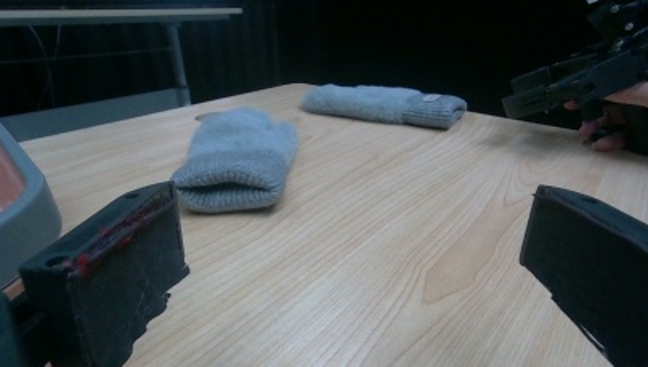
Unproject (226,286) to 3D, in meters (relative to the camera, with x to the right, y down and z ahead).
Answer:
(-0.053, 0.056, 0.189)

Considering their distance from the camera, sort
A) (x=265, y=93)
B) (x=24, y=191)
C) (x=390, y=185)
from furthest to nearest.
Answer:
(x=265, y=93)
(x=390, y=185)
(x=24, y=191)

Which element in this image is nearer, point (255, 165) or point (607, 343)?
point (607, 343)

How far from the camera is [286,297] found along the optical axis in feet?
0.595

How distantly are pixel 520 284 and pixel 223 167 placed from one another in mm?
196

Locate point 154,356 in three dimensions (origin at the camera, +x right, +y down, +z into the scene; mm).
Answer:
(-74, 75, 149)

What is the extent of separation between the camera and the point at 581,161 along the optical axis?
33.8cm

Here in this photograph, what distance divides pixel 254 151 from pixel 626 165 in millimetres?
342

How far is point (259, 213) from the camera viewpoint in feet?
0.845

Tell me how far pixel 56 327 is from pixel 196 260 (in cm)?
16.0

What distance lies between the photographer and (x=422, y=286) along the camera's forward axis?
0.188 meters

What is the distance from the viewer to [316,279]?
0.194m

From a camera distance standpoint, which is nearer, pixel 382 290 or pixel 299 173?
pixel 382 290

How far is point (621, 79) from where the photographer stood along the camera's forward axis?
309 mm

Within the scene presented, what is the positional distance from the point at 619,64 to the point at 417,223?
24.1 cm

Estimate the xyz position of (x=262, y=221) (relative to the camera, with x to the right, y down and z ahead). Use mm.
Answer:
(-44, 27, 247)

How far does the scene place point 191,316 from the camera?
170mm

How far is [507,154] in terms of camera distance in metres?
0.355

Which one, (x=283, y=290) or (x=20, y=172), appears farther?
(x=283, y=290)

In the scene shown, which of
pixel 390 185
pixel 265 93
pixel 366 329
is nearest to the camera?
pixel 366 329

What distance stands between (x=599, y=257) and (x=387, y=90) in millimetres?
431

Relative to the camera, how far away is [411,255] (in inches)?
8.32

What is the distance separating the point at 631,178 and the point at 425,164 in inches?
6.73
